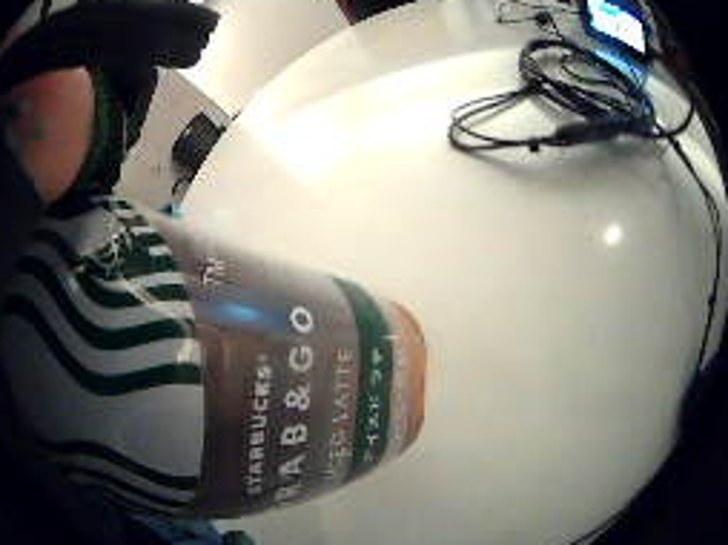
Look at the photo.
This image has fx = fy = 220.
If I'm looking through this camera, how far away is the spot at (374, 47)?
(1) 522 mm
(2) 269 mm
Answer:
2
If I'm looking through this camera, how far away is the spot at (520, 127)?
(1) 68 mm
(2) 126 mm
(3) 232 mm
(4) 37 mm
Answer:
2
If I'm looking through this camera, how far away is the spot at (399, 210)?
(1) 267 mm
(2) 452 mm
(3) 158 mm
Answer:
3
